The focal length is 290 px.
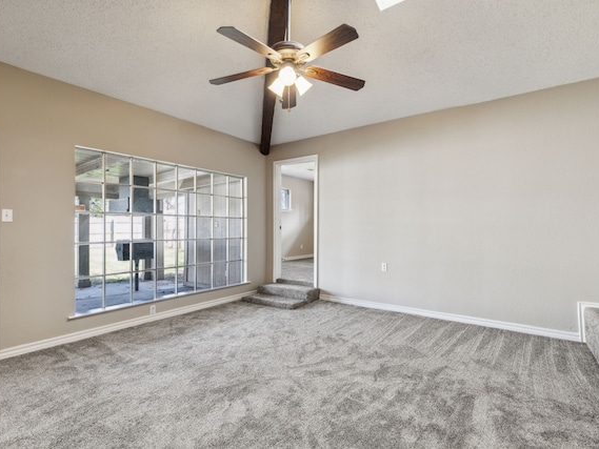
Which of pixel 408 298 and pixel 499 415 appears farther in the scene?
pixel 408 298

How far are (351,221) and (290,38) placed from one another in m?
2.54

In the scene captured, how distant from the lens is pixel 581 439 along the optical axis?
1608 millimetres

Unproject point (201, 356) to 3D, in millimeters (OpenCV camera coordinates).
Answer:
(-885, 1206, 2704)

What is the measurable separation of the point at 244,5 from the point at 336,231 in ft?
10.1

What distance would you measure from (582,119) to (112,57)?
4743 millimetres

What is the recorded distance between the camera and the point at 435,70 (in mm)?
3132

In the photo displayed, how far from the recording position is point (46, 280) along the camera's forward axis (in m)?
2.95

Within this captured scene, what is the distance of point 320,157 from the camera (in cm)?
480

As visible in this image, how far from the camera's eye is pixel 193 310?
4.13 m

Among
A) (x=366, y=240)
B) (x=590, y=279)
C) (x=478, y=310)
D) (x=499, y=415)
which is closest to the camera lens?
(x=499, y=415)

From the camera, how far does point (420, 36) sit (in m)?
2.76

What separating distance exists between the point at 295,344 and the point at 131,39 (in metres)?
3.29

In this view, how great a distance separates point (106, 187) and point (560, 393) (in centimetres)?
457

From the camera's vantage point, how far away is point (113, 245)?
3.61m

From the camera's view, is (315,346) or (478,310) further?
(478,310)

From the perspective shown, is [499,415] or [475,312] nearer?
[499,415]

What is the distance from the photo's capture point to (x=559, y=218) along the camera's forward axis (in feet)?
9.96

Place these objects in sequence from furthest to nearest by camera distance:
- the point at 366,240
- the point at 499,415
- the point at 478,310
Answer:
the point at 366,240
the point at 478,310
the point at 499,415

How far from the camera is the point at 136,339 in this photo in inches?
123

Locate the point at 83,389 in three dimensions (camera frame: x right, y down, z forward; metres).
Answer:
(-1.56, 1.20, 2.18)

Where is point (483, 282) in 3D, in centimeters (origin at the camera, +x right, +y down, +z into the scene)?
(220, 69, 344)

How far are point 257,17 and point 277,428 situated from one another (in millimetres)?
3433
